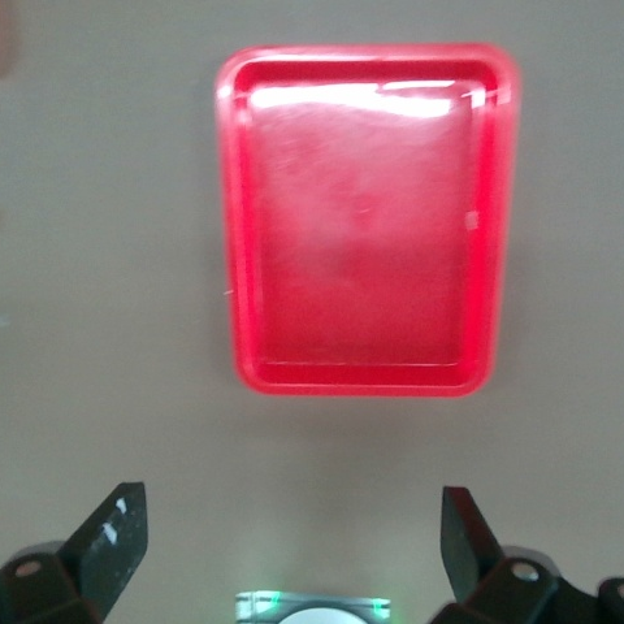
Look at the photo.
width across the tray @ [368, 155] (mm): 267
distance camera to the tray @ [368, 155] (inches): 19.0
